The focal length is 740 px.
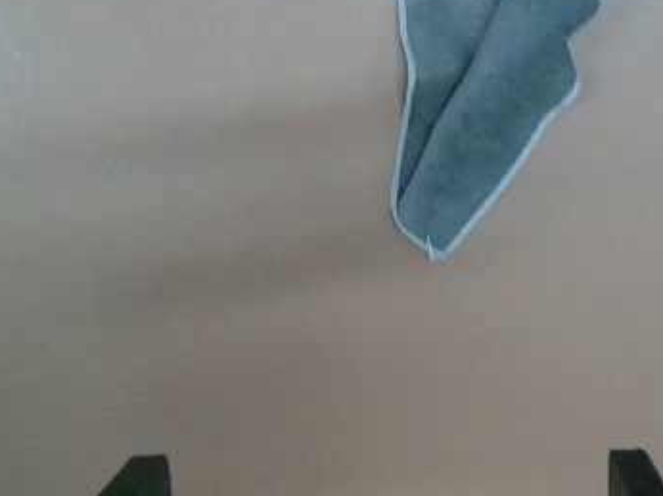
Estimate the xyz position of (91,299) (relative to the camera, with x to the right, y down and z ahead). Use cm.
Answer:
(-19.0, 4.0, 63.4)

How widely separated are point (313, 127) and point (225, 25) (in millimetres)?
98

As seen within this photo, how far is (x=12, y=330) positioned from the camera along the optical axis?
65.2 centimetres

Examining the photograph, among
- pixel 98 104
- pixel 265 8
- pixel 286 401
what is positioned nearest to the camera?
pixel 265 8

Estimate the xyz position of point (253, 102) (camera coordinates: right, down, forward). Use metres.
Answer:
(-0.057, -0.110, 0.566)

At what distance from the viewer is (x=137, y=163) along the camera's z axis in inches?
23.35

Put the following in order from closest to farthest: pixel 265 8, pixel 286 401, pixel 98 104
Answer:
1. pixel 265 8
2. pixel 98 104
3. pixel 286 401

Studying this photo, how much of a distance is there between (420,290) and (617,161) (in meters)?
0.18

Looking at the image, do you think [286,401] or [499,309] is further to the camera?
[286,401]

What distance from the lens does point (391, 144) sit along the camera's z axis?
561 mm

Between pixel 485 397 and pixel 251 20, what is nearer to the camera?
pixel 251 20

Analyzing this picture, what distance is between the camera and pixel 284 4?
0.54 m

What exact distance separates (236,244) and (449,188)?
174mm

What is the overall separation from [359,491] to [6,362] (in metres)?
0.31

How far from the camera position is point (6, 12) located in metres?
0.57

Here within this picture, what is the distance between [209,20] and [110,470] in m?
0.39

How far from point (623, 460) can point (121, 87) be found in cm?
51.1

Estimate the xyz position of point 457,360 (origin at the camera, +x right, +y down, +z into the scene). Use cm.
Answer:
(10.3, 9.2, 60.6)

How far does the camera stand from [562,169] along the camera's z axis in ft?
1.79

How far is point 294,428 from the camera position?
645 millimetres

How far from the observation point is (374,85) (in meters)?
0.55

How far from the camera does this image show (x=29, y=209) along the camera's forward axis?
61.7 cm
